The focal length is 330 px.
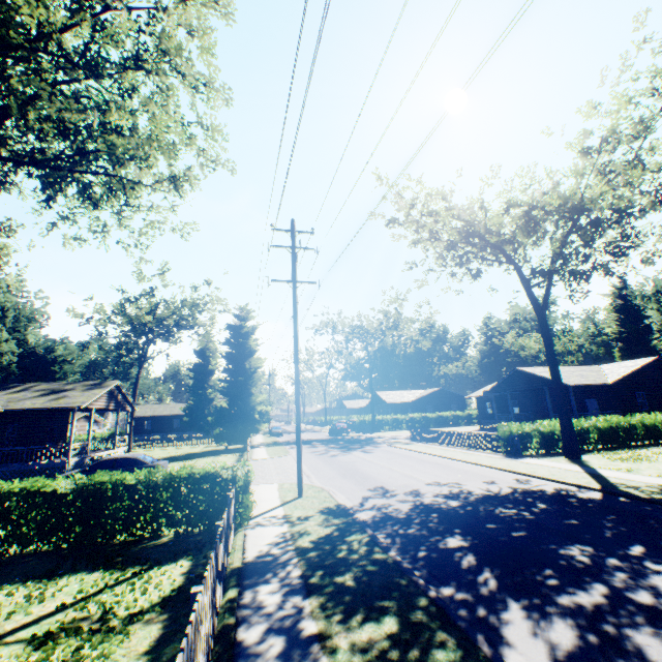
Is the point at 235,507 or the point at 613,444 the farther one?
the point at 613,444

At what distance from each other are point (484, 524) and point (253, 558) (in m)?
6.08

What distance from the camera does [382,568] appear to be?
6578 millimetres

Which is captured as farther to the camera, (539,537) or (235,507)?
(235,507)

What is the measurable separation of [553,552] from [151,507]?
34.3 feet

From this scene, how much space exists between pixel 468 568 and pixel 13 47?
1777 centimetres

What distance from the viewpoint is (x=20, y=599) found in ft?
20.8

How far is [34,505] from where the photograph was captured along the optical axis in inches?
331

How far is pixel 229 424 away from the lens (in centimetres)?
3441

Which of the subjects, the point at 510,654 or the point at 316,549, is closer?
the point at 510,654

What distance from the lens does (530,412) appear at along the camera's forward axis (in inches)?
1526

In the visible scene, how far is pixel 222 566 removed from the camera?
6.05 m

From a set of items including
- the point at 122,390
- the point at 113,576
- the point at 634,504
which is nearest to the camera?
the point at 113,576

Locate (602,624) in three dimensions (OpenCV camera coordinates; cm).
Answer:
(391, 422, 477)

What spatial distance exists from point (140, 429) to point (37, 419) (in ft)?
130

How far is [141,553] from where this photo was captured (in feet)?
27.0

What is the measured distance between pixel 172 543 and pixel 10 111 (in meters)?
14.3

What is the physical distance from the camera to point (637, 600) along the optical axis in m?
5.27

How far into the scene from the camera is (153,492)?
29.7 feet

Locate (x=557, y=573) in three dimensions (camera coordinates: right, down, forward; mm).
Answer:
(4252, 4563, 6227)

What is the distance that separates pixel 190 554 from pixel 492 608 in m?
6.59

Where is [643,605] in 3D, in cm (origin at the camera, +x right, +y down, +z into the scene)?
(485, 426, 513)

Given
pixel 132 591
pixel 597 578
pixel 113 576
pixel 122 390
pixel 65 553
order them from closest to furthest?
1. pixel 597 578
2. pixel 132 591
3. pixel 113 576
4. pixel 65 553
5. pixel 122 390
